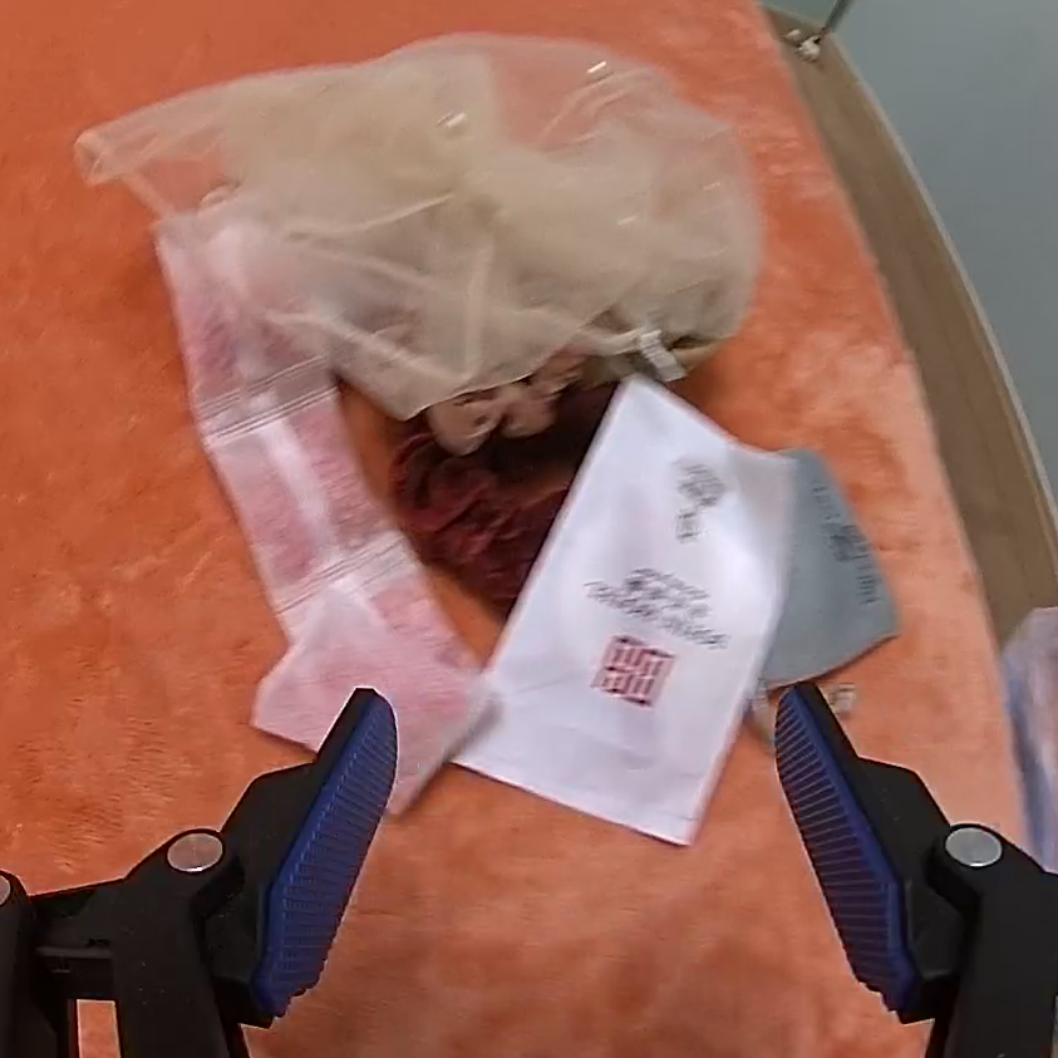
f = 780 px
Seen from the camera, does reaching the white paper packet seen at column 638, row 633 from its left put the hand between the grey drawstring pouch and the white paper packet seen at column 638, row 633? no
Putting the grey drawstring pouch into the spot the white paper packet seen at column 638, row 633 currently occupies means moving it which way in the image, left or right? left
